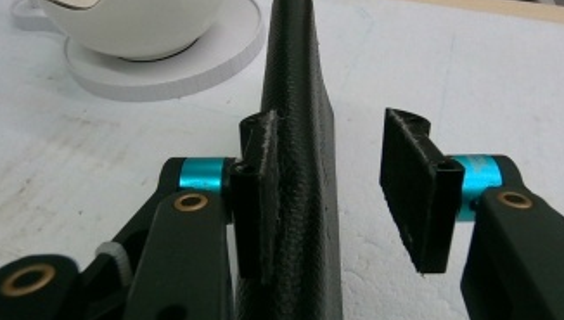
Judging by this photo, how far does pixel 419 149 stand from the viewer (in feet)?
0.29

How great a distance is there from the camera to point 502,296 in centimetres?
6.3

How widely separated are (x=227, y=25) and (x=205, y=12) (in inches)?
2.15

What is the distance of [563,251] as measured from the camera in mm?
59

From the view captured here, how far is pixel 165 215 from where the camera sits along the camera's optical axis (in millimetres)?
73

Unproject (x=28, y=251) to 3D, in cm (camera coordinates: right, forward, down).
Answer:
(-13.5, 20.5, 4.9)

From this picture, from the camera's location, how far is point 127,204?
8.69 inches

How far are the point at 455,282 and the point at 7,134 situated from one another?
0.30 metres

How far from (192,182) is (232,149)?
0.516 ft

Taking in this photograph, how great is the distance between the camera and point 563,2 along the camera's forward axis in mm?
1545

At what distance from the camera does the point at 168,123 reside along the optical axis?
0.27m

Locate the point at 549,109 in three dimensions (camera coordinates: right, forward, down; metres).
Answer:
(0.182, 0.246, -0.034)

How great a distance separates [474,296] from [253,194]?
1.95 inches

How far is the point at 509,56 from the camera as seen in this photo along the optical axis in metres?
0.29

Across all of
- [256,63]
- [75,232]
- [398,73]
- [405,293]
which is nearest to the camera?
[405,293]

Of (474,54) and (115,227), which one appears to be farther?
(474,54)

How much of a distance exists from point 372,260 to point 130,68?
224 mm

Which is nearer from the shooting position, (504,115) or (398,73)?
(504,115)

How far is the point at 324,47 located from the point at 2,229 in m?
0.25

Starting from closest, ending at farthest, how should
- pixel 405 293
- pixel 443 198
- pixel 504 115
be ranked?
pixel 443 198 < pixel 405 293 < pixel 504 115

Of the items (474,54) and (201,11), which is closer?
(201,11)

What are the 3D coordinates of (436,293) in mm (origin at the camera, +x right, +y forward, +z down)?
(73, 172, 62)

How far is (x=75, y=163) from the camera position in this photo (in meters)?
0.25
